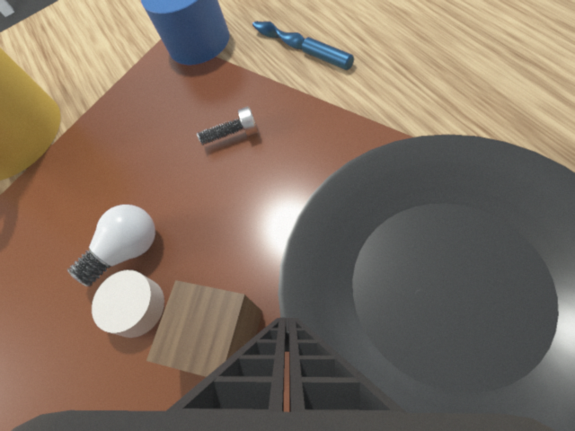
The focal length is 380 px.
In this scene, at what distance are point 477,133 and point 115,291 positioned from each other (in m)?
0.234

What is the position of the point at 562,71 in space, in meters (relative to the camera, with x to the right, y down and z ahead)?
(0.177, -0.093, 0.244)

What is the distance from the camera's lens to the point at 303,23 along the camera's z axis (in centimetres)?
30.8

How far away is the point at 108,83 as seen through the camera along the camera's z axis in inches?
12.53

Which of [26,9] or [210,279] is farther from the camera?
[26,9]

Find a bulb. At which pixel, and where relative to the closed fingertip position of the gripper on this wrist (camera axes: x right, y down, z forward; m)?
(114, 242), offset (-0.097, -0.029, 0.063)

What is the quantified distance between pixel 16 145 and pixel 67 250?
0.093m

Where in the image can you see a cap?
[128,304]

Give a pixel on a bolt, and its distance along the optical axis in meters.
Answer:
[230, 127], 0.255 meters

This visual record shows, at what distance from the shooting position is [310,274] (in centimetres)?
20.0

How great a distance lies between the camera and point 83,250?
248 mm

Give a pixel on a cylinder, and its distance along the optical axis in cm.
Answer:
(189, 28), 28.0 cm

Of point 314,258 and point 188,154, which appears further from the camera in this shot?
point 188,154

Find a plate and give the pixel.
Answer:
(444,276)

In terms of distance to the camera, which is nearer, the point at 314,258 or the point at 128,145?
the point at 314,258

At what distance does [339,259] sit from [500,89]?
0.519ft

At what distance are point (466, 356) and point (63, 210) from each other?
265 mm

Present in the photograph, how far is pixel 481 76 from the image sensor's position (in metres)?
0.254

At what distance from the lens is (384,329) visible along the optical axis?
0.190 meters

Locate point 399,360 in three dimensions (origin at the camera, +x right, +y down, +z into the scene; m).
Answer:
(0.054, 0.070, 0.183)

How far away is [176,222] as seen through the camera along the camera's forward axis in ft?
0.803

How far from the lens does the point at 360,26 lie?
11.63 inches

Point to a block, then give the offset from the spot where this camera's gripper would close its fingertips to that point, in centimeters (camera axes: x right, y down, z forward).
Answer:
(203, 328), offset (-3.8, 0.8, 2.4)
